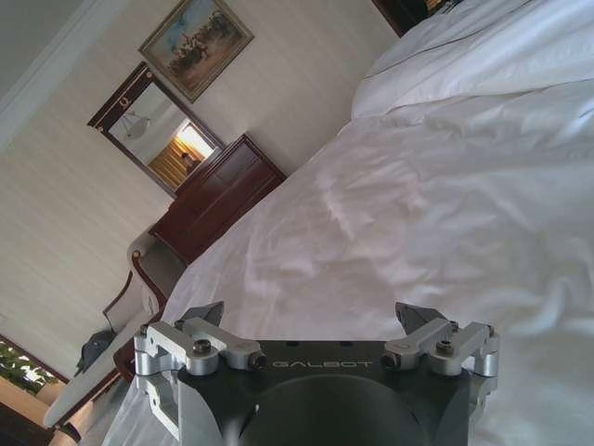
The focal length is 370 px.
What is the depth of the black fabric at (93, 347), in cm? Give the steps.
True size ≈ 45.1 cm
Edge pixels: (77, 366), (109, 330)
Apparent size = √((109 − 77)² + (366 − 330)²) = 48 px
Distance = focal length × true size ÷ apparent size = 370 × 45.1 ÷ 48 = 347.6 cm
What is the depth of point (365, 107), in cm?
130.2
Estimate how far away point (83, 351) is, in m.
3.54
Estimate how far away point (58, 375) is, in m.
3.88
